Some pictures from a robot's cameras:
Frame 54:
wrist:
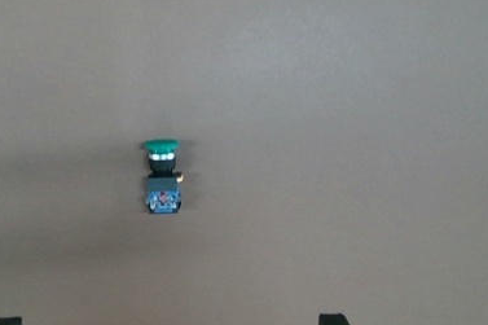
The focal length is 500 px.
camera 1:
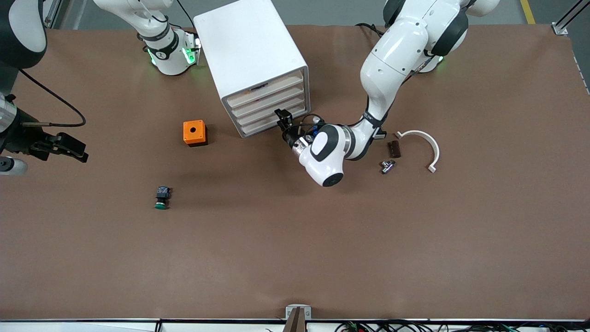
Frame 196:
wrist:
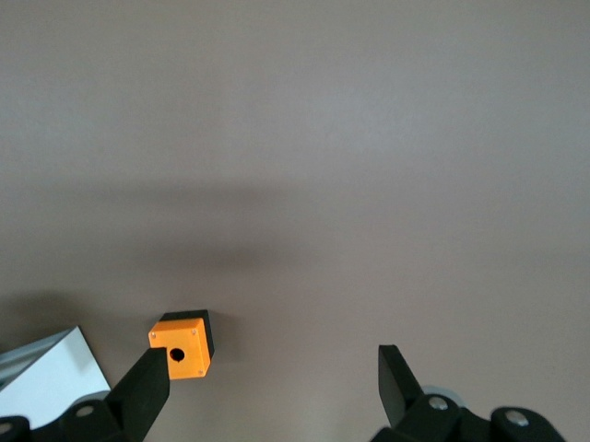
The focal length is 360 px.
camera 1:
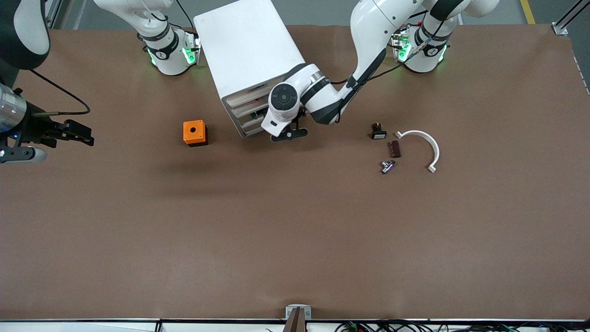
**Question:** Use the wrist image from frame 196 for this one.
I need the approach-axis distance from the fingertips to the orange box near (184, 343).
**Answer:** 33.2 cm along the approach axis.

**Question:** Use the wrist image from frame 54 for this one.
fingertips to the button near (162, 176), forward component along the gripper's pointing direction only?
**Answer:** It's 37.7 cm.

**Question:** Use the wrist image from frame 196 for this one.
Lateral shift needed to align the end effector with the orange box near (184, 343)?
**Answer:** It comes to 14.7 cm to the left.

